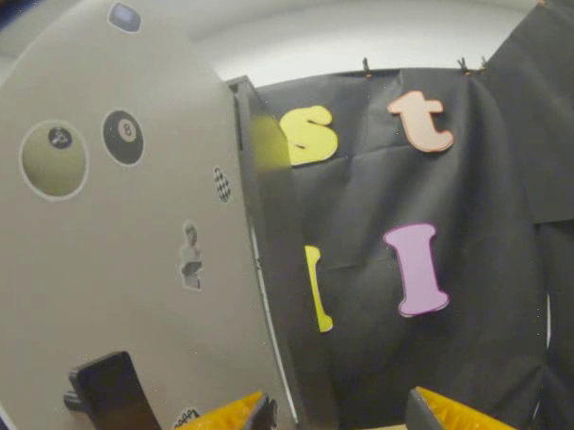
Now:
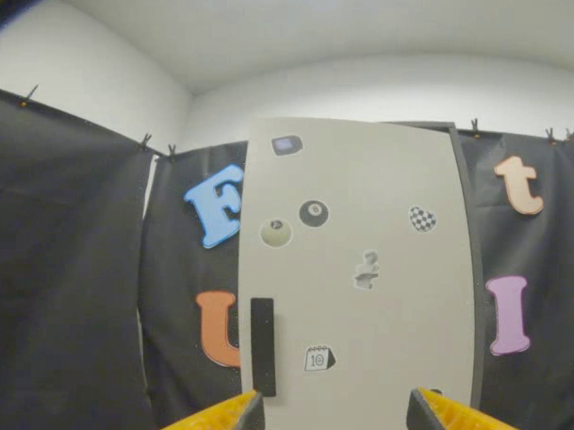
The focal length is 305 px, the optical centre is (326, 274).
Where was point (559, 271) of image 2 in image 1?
[481, 215]
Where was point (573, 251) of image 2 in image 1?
[499, 190]
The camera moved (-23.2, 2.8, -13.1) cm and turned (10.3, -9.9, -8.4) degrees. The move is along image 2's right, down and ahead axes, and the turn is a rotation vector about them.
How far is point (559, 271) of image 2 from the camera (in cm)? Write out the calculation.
In image 1: (481, 215)
Lens distortion: too large to triangulate
Depth ≈ 83.6 cm
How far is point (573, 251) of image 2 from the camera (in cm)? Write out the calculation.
In image 1: (499, 190)
Lens distortion: too large to triangulate
Depth ≈ 81.2 cm
